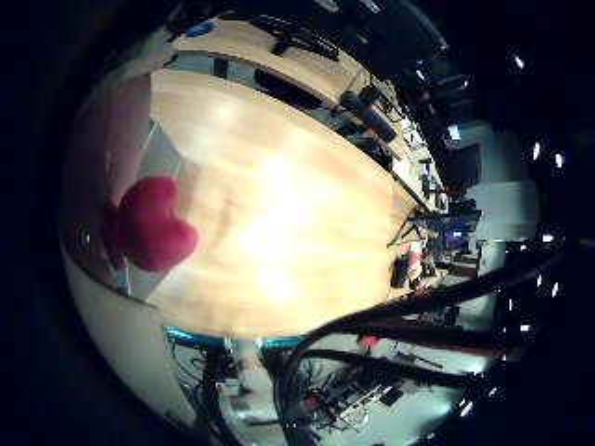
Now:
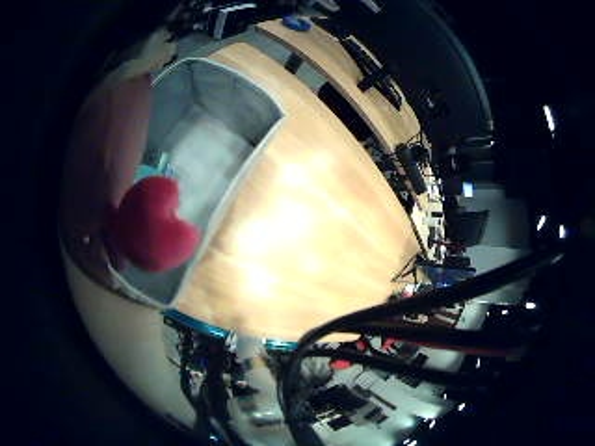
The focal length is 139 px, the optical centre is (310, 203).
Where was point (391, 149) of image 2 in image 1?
[334, 101]
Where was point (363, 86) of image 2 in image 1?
[279, 50]
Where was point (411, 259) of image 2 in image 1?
[408, 217]
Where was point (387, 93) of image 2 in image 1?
[317, 49]
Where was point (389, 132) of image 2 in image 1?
[325, 84]
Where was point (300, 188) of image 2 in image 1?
[228, 177]
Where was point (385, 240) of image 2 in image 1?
[363, 203]
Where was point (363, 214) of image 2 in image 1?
[320, 182]
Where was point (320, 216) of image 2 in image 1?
[261, 198]
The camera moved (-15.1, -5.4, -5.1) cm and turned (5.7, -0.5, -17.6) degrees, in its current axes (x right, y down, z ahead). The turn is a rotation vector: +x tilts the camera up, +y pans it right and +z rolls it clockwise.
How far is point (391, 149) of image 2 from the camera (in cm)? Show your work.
In image 1: (334, 101)
Lens distortion: too large to triangulate
Estimated depth ≈ 50.5 cm
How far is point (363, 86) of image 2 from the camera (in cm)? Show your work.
In image 1: (279, 50)
Lens distortion: too large to triangulate
Estimated depth ≈ 39.8 cm
